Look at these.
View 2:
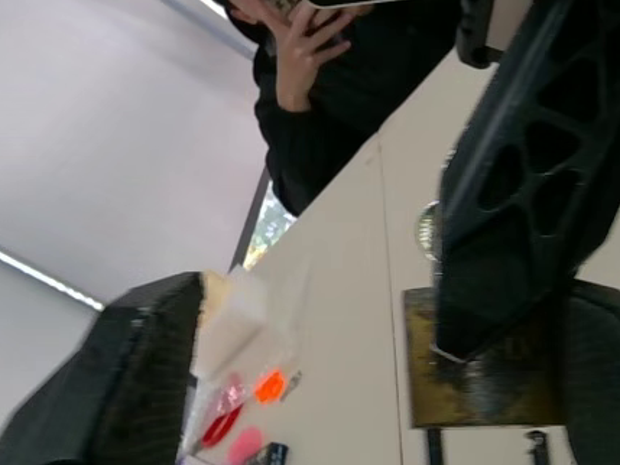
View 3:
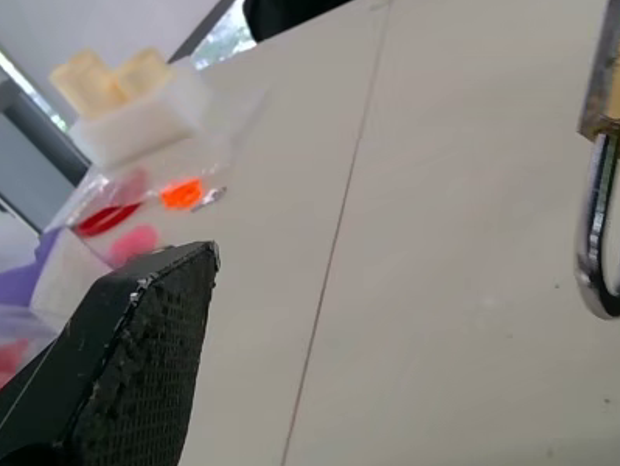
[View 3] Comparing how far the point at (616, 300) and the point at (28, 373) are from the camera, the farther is the point at (616, 300).
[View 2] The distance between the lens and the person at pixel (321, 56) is 87.5cm.
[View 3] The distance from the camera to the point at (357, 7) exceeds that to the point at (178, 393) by 58.2cm.
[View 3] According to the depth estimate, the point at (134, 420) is 7.0cm from the camera.
